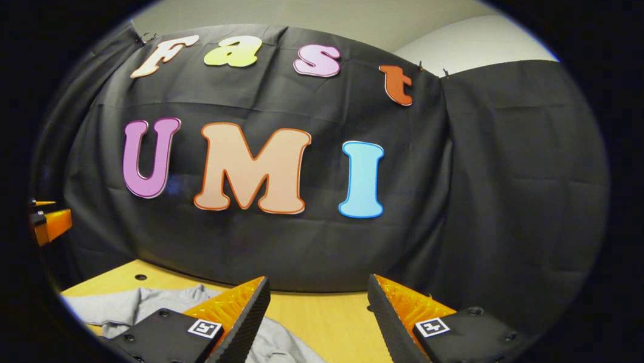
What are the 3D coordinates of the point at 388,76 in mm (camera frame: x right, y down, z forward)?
(354, -646, 860)

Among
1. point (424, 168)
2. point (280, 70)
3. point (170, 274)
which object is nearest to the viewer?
point (170, 274)

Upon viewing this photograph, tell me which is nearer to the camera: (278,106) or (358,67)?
(278,106)

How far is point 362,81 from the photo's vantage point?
80.2 cm

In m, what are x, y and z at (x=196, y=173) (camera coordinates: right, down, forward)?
(-0.427, -0.040, 0.563)

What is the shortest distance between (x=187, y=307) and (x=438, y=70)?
209.8cm

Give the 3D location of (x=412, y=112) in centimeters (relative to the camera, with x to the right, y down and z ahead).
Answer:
(46.9, -41.7, 89.2)

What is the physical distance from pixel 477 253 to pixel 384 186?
53.9 cm

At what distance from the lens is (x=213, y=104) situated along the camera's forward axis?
0.595 meters

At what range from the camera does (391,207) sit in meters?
0.744

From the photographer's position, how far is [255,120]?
63.7 cm

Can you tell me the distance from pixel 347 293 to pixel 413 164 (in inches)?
26.75

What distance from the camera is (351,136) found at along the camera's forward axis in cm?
76.0

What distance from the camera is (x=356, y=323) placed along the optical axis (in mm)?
439

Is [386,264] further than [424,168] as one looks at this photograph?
No

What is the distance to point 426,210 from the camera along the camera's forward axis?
0.777 m

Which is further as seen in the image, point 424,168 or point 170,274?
point 424,168

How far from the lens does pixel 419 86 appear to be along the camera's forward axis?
0.950 meters

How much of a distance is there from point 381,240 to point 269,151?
560mm

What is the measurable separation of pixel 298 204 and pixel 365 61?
883mm

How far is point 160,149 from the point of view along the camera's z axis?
500 mm

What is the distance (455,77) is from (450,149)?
0.610 metres

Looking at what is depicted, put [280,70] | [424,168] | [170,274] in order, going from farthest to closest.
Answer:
[424,168], [280,70], [170,274]
